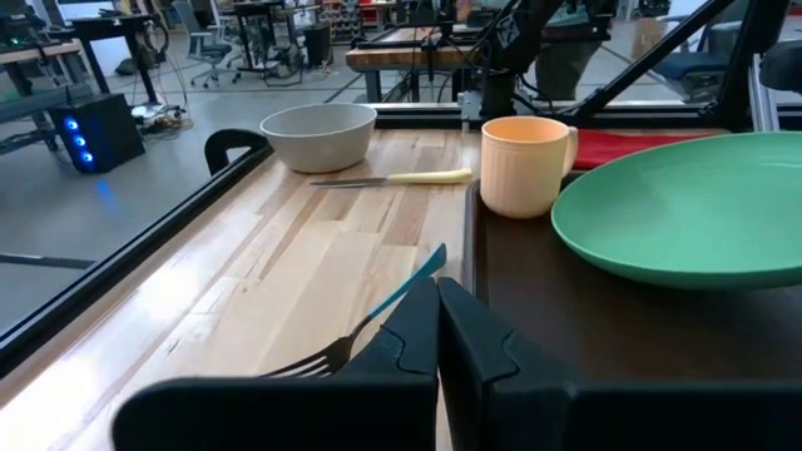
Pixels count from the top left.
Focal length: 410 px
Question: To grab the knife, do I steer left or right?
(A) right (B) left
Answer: A

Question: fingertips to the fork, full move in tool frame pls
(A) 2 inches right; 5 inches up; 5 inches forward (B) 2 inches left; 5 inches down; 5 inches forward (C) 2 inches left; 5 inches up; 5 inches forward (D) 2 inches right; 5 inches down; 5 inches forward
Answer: B

